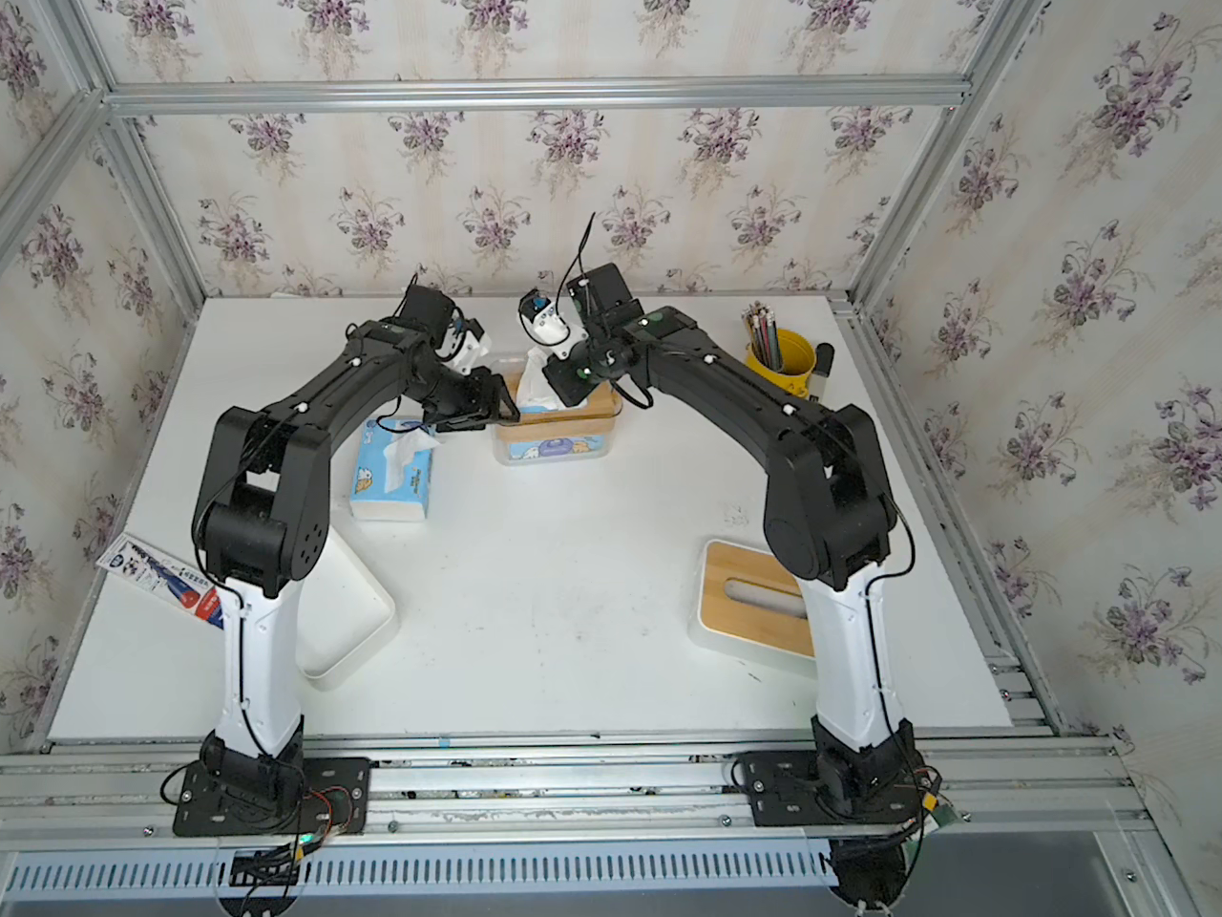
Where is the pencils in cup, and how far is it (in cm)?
(760, 324), 97.0 cm
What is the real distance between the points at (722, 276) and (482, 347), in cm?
54.6
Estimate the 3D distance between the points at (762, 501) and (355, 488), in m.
0.53
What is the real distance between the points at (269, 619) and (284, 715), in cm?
13.6
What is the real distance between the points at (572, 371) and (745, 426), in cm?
29.6
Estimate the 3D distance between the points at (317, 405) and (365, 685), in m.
0.42
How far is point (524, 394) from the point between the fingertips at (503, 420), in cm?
5.5
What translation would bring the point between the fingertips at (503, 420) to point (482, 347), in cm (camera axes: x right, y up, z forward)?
-2.8, 10.1, -2.1
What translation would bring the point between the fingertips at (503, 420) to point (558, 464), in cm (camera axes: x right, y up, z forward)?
7.8, -6.7, 4.5
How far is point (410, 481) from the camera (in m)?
0.93
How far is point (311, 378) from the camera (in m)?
0.64
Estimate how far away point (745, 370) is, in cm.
65.0
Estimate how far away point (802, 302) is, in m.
1.25
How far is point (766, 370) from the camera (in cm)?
98.9
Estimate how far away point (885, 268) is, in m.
1.21
